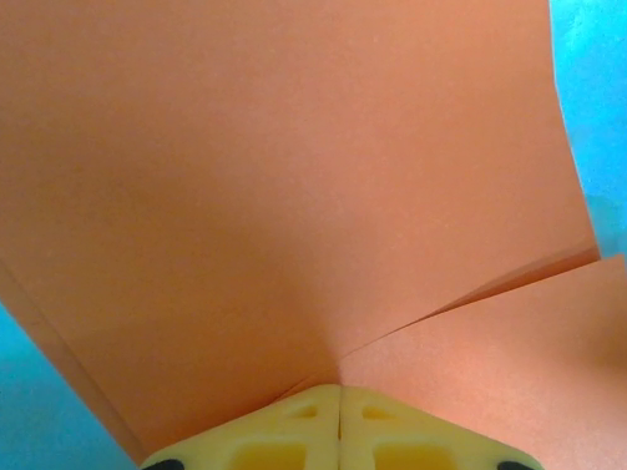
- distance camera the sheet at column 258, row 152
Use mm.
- The camera is 71 millimetres from the sheet at column 258, row 152.
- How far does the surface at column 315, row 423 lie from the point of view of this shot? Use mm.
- I'd say 75 millimetres.
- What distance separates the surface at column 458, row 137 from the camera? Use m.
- Its depth is about 0.086 metres.
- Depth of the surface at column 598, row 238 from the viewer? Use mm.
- About 117 millimetres.
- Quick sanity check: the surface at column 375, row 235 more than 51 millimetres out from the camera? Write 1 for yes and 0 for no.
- 1
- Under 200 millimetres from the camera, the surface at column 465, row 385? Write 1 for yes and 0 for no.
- 1
